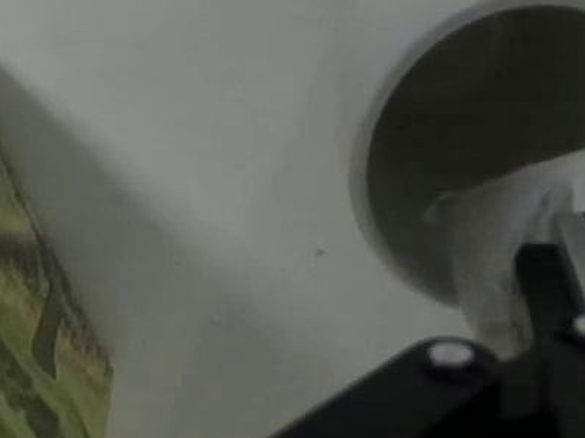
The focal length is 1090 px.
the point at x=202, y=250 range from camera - 34 centimetres
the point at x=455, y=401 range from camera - 11 centimetres
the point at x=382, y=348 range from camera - 36 centimetres
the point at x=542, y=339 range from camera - 14 centimetres
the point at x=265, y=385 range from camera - 36 centimetres
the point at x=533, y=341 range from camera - 14 centimetres
